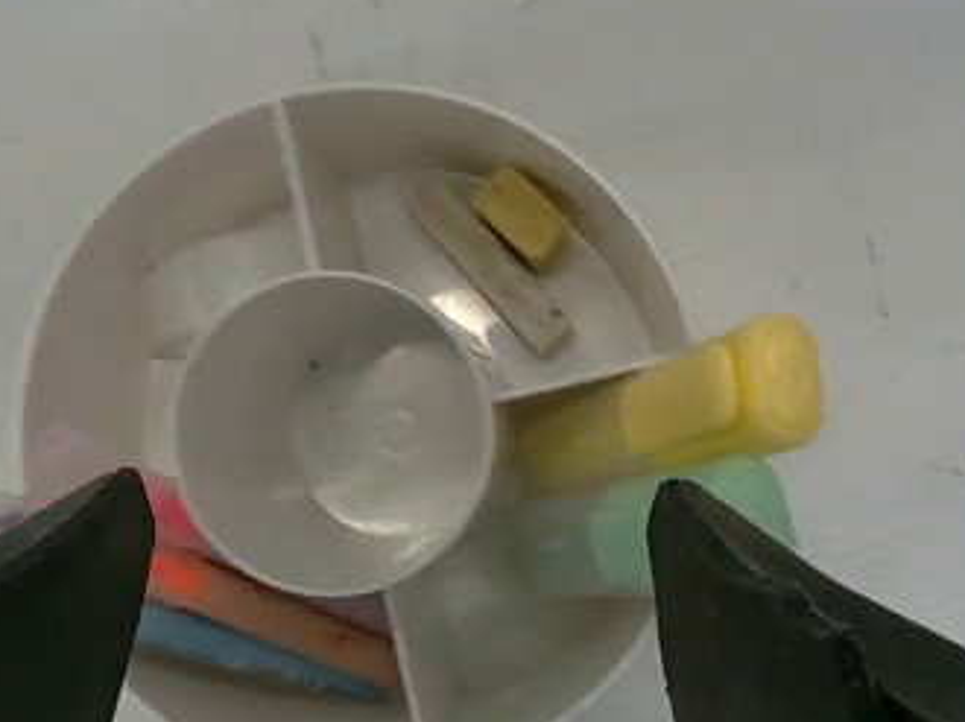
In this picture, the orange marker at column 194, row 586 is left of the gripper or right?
left
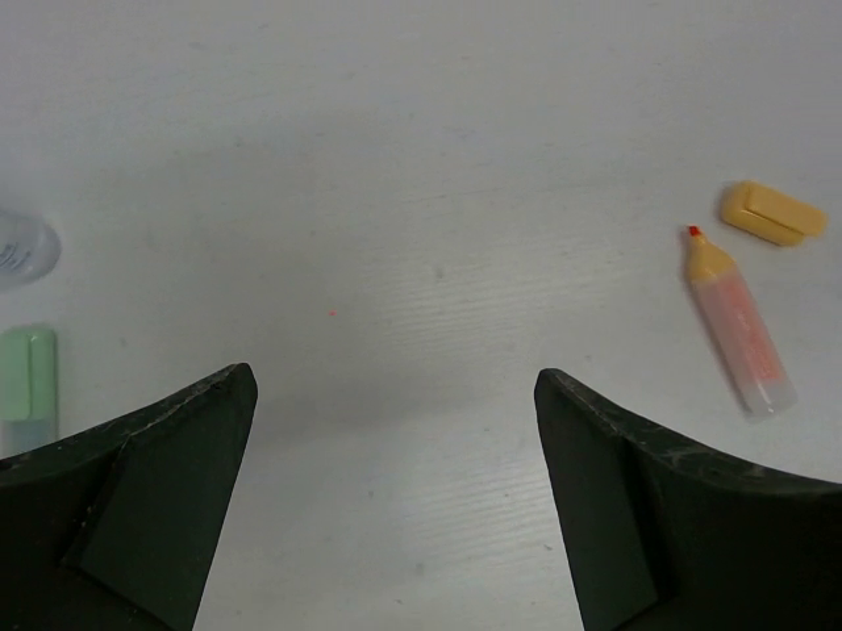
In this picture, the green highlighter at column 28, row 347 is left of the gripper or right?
left
